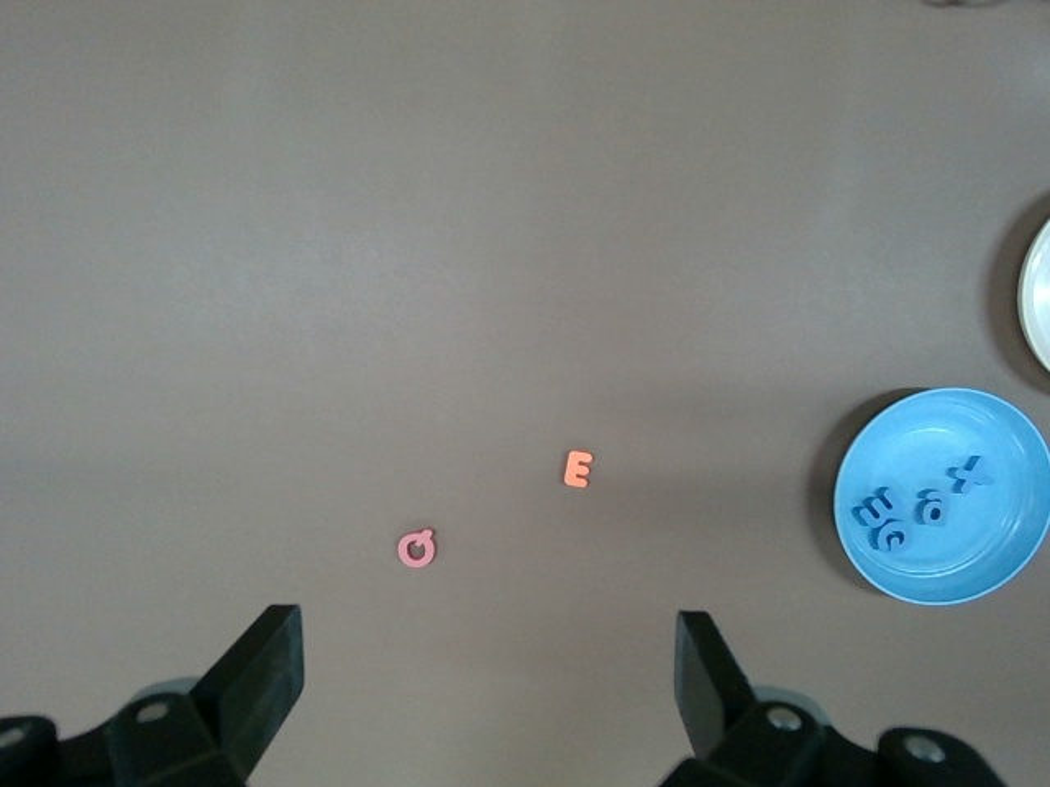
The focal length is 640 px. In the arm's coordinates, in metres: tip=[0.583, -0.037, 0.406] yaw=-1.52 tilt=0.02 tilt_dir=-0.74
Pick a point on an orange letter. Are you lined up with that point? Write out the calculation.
Orange letter: at (578, 471)
Where the gripper would land: (513, 435)
Gap right in the picture ≈ 0.057 m
Gap up in the picture ≈ -0.033 m
Picture right, in the arm's axes = (cos(yaw), sin(yaw)) = (cos(-1.52), sin(-1.52)) = (0.051, -0.999)
Picture up, in the arm's axes = (-sin(yaw), cos(yaw)) = (0.999, 0.051)
Move = gap right × picture right + gap up × picture up = 0.057 × (0.051, -0.999) + (-0.033) × (0.999, 0.051) = (-0.030, -0.059) m
New position = tip + move = (0.583, -0.037) + (-0.030, -0.059) = (0.553, -0.096) m
Length of the move = √((-0.030)² + (-0.059)²) = 0.066 m
Lined up (within 0.02 m)? 0.066 ≥ 0.02, so no
